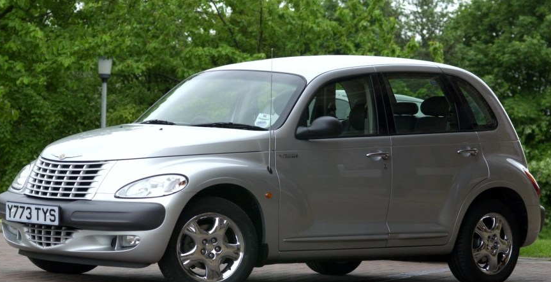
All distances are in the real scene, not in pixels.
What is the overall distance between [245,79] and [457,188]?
6.66 feet

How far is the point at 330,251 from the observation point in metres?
7.96

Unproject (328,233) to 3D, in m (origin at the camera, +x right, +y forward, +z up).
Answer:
(0.41, 7.91, -0.72)

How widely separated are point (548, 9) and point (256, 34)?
15935mm

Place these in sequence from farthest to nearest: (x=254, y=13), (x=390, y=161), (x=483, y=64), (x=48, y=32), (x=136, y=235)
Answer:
(x=483, y=64), (x=254, y=13), (x=48, y=32), (x=390, y=161), (x=136, y=235)

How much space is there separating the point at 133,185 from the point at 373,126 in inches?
87.8

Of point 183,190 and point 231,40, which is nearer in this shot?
point 183,190

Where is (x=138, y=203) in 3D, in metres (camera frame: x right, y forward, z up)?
(-0.94, 7.01, -0.43)

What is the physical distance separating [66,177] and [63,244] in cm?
48

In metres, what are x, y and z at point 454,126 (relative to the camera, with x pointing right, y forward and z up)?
(1.55, 8.91, 0.12)

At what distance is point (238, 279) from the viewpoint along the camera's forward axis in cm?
734

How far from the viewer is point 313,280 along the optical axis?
9177 millimetres

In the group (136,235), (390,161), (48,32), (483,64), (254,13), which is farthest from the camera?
(483,64)

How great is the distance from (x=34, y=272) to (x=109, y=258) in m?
1.59

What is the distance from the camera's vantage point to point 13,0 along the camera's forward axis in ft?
71.9

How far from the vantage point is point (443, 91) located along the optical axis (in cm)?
900

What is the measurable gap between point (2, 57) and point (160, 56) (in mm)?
12403

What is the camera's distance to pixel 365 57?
8816 mm

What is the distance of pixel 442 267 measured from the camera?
1110cm

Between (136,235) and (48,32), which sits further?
(48,32)

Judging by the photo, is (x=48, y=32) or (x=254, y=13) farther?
(x=254, y=13)

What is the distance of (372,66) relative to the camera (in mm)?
8542

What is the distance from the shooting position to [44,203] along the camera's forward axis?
732 cm
